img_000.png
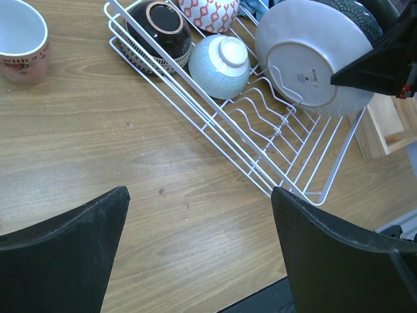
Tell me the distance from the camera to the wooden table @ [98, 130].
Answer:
35.8 cm
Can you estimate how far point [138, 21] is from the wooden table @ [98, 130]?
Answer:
16.0 cm
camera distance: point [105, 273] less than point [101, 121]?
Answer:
yes
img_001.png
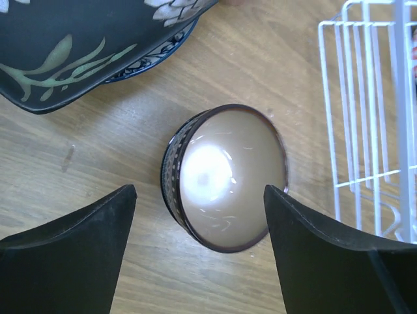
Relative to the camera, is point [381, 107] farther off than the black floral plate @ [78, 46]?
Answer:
yes
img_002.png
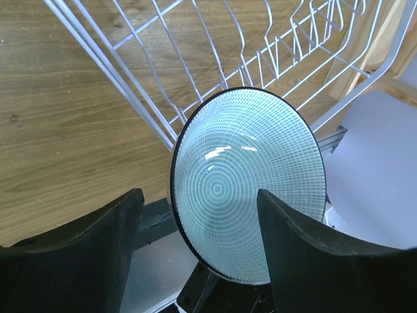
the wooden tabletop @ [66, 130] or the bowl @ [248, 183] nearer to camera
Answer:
the bowl
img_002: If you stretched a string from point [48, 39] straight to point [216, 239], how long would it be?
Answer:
20.1 cm
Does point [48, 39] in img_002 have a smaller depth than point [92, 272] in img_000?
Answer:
no
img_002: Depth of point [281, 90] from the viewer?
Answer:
43.7 cm
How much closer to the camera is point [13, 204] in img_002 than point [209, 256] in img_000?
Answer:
11.6 cm
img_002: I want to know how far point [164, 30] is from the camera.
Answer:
25.1 cm
